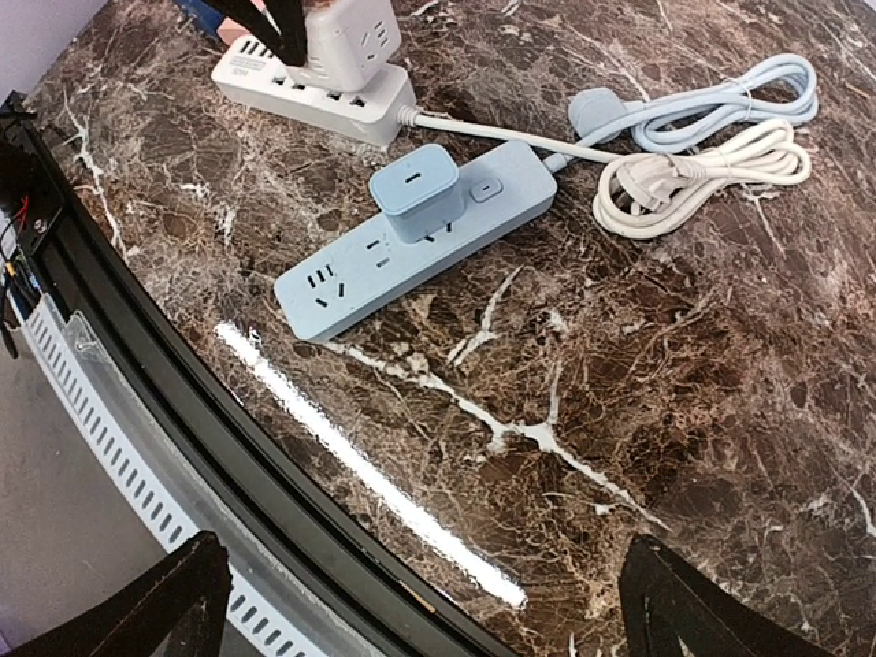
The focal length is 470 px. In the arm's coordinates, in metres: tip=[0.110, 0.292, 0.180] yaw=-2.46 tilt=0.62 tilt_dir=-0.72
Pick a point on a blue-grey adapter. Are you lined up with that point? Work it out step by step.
Blue-grey adapter: at (415, 193)
Spot straight below the gripper: (464, 468)
Offset right in the image ≈ -0.016 m
Offset up in the image ≈ 0.136 m
Image right, in the arm's axes = (cos(yaw), sin(yaw)) = (cos(-2.46), sin(-2.46)) = (-0.777, -0.630)
Image up, in the arm's axes = (-sin(yaw), cos(yaw)) = (0.630, -0.777)
Move = offset right × image right + offset up × image up = -0.016 × (-0.777, -0.630) + 0.136 × (0.630, -0.777) = (0.098, -0.096) m
New position = tip + move = (0.110, 0.292) + (0.098, -0.096) = (0.208, 0.196) m
Distance to move = √(0.098² + (-0.096)²) = 0.137 m
Lined up (within 0.02 m)? 0.137 ≥ 0.02, so no
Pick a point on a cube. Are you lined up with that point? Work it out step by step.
Cube: at (351, 30)
Spot straight below the gripper: (464, 468)
Offset right in the image ≈ -0.047 m
Offset up in the image ≈ 0.225 m
Image right, in the arm's axes = (cos(yaw), sin(yaw)) = (cos(-2.46), sin(-2.46)) = (-0.777, -0.630)
Image up, in the arm's axes = (-sin(yaw), cos(yaw)) = (0.630, -0.777)
Move = offset right × image right + offset up × image up = -0.047 × (-0.777, -0.630) + 0.225 × (0.630, -0.777) = (0.178, -0.145) m
New position = tip + move = (0.110, 0.292) + (0.178, -0.145) = (0.288, 0.147) m
Distance to move = √(0.178² + (-0.145)²) = 0.230 m
Lined up (within 0.02 m)? 0.230 ≥ 0.02, so no
